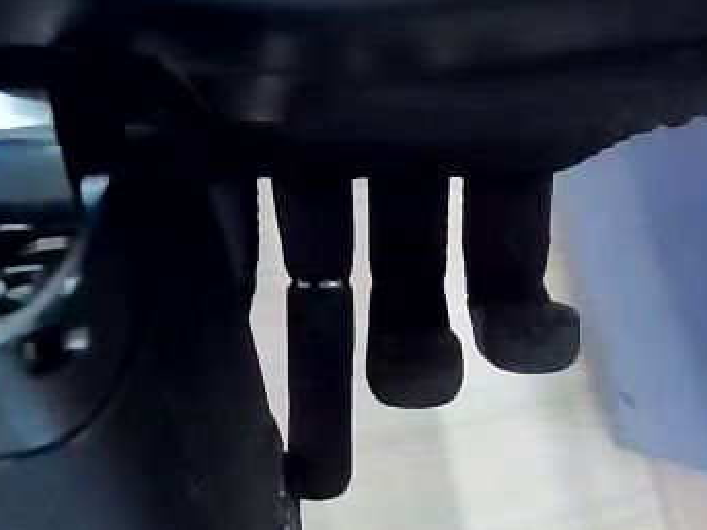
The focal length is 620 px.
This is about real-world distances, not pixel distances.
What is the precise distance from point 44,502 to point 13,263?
19 millimetres

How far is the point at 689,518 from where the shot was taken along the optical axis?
37.1cm

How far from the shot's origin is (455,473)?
0.388 meters

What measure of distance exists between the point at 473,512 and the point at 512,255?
0.306 meters

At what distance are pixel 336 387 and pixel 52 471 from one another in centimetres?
8.3

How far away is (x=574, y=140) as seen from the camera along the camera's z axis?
0.076 meters

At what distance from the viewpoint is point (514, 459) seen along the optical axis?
0.396 meters

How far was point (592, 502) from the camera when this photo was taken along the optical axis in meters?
0.396

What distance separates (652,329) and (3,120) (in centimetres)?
35.0

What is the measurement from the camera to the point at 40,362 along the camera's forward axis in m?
0.041

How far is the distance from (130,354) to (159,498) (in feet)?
0.045

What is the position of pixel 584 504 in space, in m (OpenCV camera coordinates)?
(0.149, 0.155, 0.395)

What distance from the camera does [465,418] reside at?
1.298 feet

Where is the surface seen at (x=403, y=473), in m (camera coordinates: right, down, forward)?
(0.032, 0.132, 0.382)

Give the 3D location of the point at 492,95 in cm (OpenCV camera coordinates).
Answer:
(1.2, -1.5, 5.7)

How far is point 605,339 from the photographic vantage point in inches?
15.35

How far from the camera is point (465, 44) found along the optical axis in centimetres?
4.9

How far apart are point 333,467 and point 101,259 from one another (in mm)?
88
